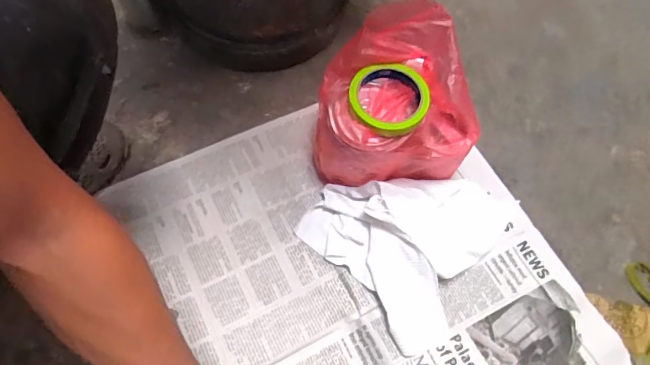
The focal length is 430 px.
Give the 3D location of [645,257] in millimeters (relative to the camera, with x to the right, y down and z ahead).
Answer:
(448, 104, 605)

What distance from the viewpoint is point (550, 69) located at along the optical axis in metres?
0.76

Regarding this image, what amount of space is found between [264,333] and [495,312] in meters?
0.30

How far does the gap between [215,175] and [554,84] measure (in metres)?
0.59

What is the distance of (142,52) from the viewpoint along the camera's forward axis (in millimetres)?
716

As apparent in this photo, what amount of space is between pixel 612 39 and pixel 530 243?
1.733 ft

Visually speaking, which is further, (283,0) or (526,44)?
(526,44)

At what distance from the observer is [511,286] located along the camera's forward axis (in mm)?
582

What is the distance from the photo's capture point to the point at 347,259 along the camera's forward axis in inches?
22.64

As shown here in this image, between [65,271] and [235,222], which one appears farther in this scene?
[235,222]

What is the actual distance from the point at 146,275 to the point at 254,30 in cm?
45.5

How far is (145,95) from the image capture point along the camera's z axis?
0.69 metres

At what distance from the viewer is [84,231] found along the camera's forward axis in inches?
11.39

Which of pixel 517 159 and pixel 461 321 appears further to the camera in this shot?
pixel 517 159

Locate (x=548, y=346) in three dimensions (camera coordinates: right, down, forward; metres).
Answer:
(0.284, 0.208, 0.549)

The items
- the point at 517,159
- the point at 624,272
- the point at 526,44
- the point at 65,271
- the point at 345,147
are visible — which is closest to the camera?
the point at 65,271

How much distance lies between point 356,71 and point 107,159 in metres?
0.36

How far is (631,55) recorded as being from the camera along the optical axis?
794 mm

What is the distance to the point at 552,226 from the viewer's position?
630 millimetres

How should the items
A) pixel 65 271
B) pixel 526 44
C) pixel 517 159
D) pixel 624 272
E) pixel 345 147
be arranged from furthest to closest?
pixel 526 44 > pixel 517 159 > pixel 624 272 > pixel 345 147 > pixel 65 271

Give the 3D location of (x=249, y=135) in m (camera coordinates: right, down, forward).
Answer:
(-0.116, -0.073, 0.666)

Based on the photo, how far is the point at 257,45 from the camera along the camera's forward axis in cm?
68.4

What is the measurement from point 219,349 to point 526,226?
449 millimetres
